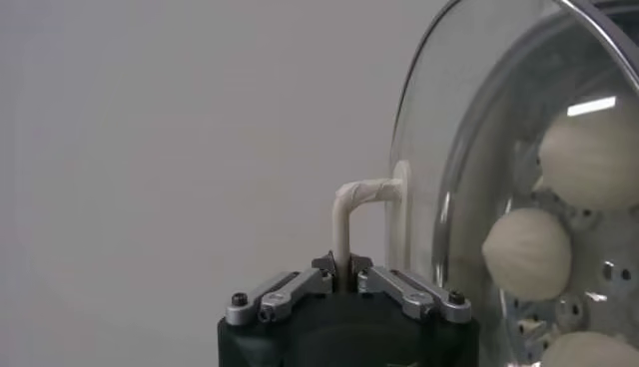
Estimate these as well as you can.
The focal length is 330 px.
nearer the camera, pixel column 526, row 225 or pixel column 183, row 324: pixel column 526, row 225
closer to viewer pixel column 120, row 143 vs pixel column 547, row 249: pixel column 547, row 249
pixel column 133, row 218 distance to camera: 490 millimetres
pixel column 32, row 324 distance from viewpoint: 491 millimetres
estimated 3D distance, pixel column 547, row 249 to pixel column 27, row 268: 665 millimetres
